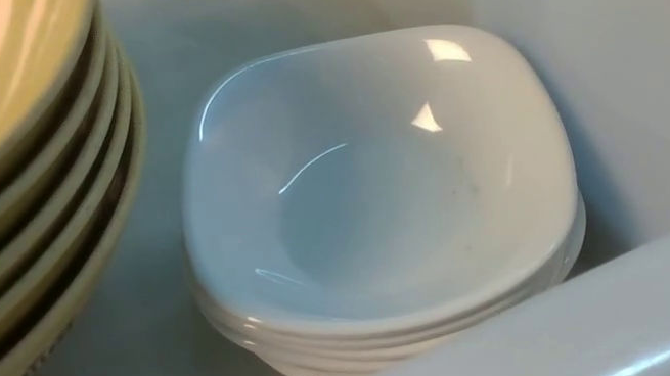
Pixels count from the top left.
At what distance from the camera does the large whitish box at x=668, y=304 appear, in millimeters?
About 154 millimeters from the camera.
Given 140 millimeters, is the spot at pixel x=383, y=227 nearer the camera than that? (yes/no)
No
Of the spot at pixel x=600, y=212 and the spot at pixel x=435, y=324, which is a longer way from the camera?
The spot at pixel x=600, y=212, by depth.
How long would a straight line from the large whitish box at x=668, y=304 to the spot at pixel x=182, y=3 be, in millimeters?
It comes to 357 millimeters.
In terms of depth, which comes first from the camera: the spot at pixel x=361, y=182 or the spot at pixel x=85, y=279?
It looks like the spot at pixel x=85, y=279 is nearer.
